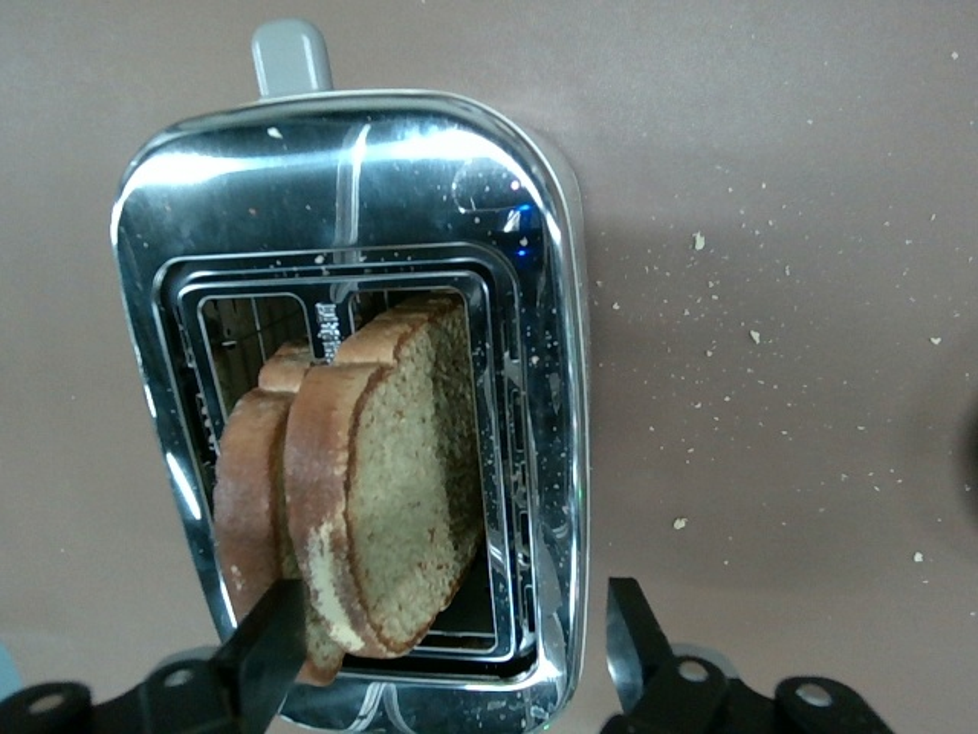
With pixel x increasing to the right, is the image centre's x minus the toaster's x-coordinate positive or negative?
positive

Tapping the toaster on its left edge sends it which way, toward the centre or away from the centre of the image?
toward the centre

